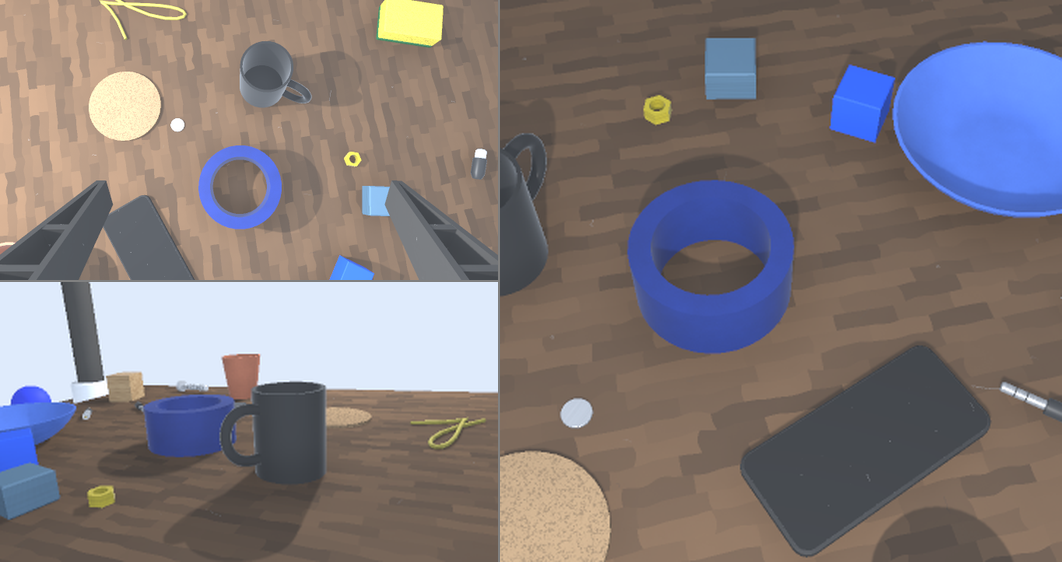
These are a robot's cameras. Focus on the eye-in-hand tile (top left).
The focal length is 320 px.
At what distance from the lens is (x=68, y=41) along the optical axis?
0.477m

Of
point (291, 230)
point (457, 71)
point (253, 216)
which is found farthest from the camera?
point (457, 71)

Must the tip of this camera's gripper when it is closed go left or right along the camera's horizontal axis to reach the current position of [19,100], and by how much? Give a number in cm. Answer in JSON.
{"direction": "left", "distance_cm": 32.7}

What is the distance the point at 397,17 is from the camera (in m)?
0.470

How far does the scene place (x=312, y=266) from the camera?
445 mm

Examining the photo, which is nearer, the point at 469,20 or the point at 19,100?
the point at 19,100

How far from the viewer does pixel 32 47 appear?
474 mm

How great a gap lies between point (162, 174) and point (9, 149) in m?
0.217

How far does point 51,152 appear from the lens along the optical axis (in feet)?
1.487

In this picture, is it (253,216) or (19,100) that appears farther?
(19,100)

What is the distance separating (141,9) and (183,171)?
0.254 m

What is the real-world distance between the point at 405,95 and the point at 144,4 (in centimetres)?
41.2

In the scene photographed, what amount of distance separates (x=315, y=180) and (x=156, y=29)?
323mm

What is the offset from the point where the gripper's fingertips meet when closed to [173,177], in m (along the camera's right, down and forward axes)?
(-0.106, 0.034, 0.335)

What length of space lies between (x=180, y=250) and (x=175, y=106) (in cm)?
20.0

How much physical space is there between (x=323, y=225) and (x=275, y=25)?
0.303 metres

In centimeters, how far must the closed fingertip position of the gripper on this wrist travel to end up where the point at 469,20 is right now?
55.7

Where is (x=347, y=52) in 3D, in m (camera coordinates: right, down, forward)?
(0.149, -0.133, 0.491)

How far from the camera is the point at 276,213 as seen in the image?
45.3cm

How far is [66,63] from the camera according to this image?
47.2 centimetres

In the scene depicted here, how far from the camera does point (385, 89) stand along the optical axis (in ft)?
1.590

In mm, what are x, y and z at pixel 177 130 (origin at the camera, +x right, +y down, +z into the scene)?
(-102, -13, 462)

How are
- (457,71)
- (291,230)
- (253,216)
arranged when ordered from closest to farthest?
(253,216) < (291,230) < (457,71)

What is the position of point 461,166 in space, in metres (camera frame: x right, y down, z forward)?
(0.309, 0.038, 0.472)

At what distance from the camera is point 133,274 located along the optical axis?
427mm

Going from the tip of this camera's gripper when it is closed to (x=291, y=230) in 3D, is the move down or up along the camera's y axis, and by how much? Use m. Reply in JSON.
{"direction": "down", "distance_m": 0.107}

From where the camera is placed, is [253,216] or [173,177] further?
[173,177]
